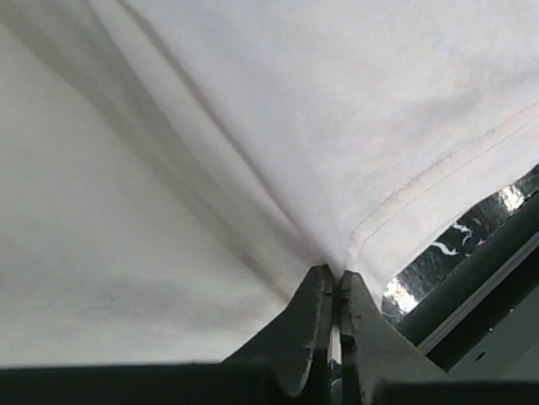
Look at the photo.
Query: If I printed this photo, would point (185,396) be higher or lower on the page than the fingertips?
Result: In the photo, point (185,396) appears lower than the fingertips.
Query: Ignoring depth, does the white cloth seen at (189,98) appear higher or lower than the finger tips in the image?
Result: In the image, the white cloth seen at (189,98) appears higher than the finger tips.
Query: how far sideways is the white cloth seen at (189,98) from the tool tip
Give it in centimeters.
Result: 3.7 centimeters left, approximately.
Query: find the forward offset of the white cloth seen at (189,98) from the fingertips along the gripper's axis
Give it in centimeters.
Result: Looks like 2.4 centimeters.
